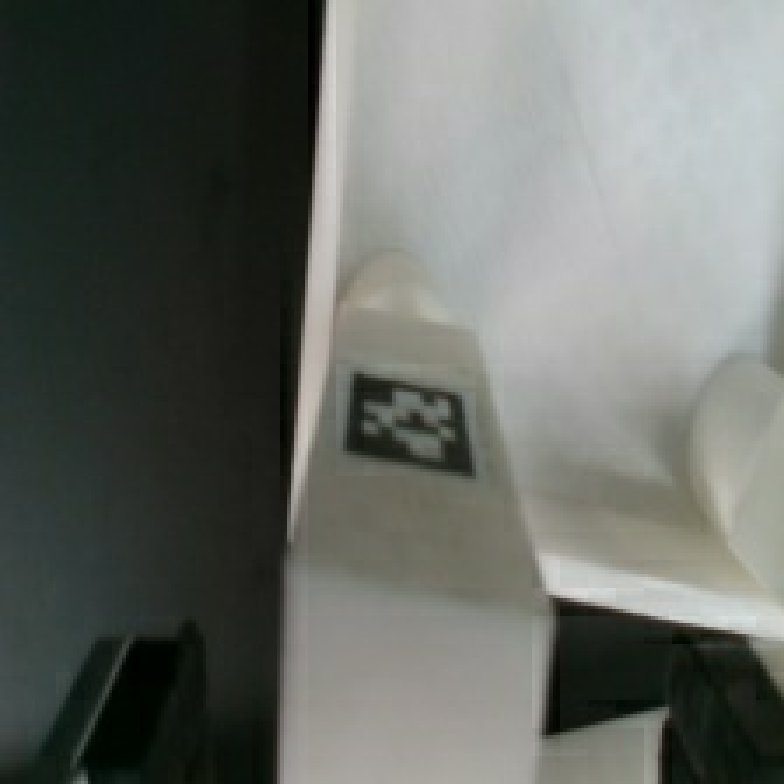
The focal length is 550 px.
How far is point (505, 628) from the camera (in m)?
0.06
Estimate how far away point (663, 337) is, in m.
0.17
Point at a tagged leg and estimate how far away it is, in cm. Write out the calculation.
Location: (414, 526)
Opposite edges: (299, 521), (519, 521)
Apparent span = 519 - 299 = 220 px
Physical span ~ 2.8 cm
Depth = focal length * physical span / apparent span = 550 * 2.8 / 220 = 7.0 cm
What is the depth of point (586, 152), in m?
0.16
